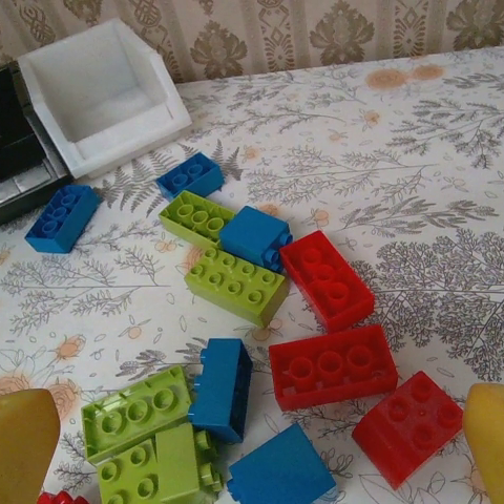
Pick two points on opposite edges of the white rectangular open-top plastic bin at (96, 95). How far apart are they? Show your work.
Actual size ≈ 12.2 cm
Edge pixels: (42, 124), (164, 64)
Apparent size = √((164 − 42)² + (124 − 64)²) = 136 px
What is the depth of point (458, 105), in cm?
36.9
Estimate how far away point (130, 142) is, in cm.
37.8
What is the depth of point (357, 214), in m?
0.311
